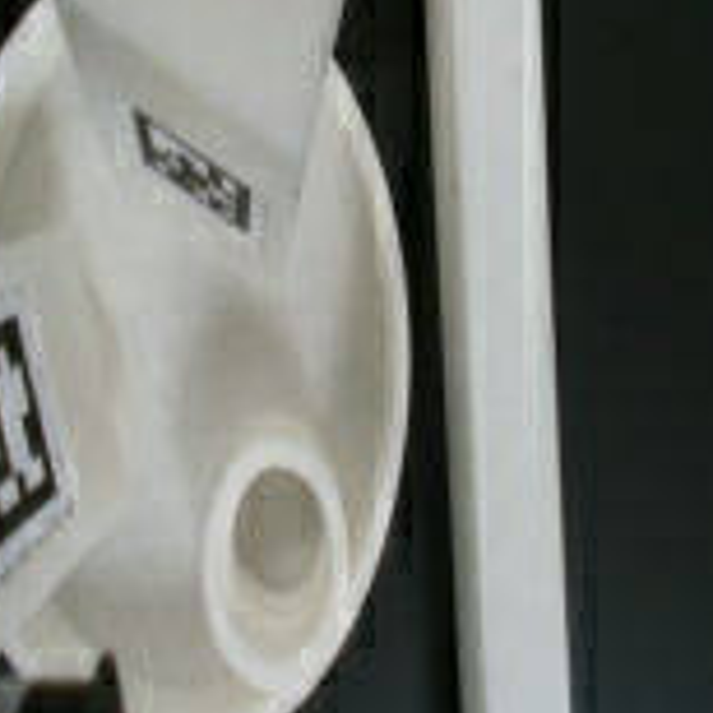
Q1. Which object has the greater depth, the point at 645,192 or the point at 39,622?
A1. The point at 645,192

Q2. The point at 312,247 to the point at 645,192, how far (inches)? Round it. Write numbers in words.
A2. Four inches

Q3. Say the depth of the point at 312,247. Use inches. Round it. Write numbers in words.
A3. Seven inches

Q4. Tell me the distance from the viewpoint to the point at 187,530. Use inches. Round it. Write numbers in words.
A4. Seven inches

Q5. how far away is the point at 562,650 from the point at 187,530
Use inches. Round it. Write numbers in words.
A5. Four inches

Q6. Work out how far the point at 581,182 is from the camera's viewpoint. Use inches. Round it. Write numbers in words.
A6. Eight inches

Q7. How far back from the lens is the point at 562,650 (inches)? Round it. Write numbers in words.
A7. Seven inches

